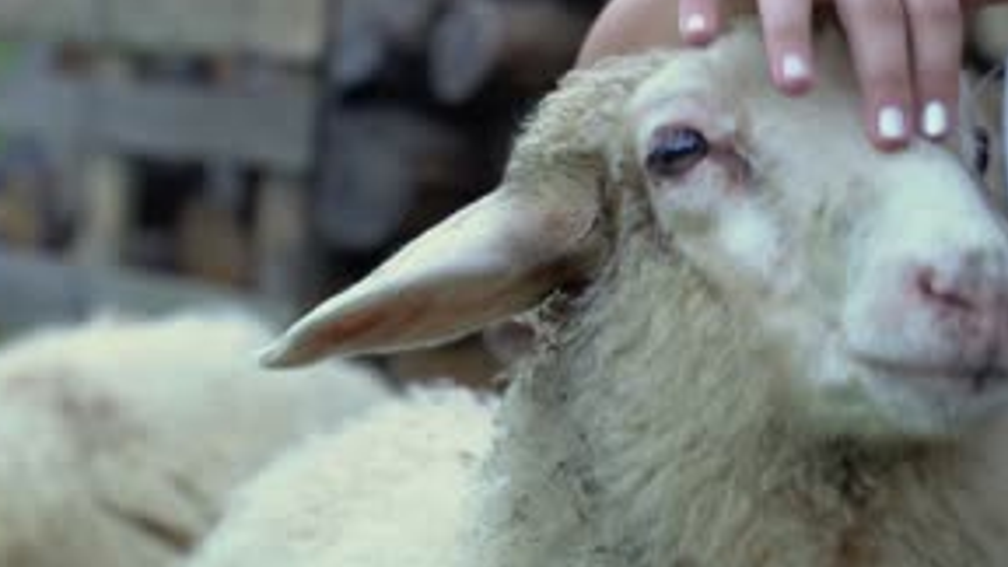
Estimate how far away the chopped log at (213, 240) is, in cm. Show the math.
Edges: (209, 193), (209, 282)
True span ≈ 24.3 cm
Span in pixels = 282 - 193 = 89 px
Focal length ≈ 2490 px
Depth = focal length * true span / span in pixels = 2490 * 24.3 / 89 = 679.9 cm
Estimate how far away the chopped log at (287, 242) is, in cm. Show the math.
Edges: (282, 172), (285, 312)
True span ≈ 32.9 cm
Span in pixels = sqrt((285 - 282)^2 + (312 - 172)^2) = 140 px
Depth = focal length * true span / span in pixels = 2490 * 32.9 / 140 = 585.1 cm
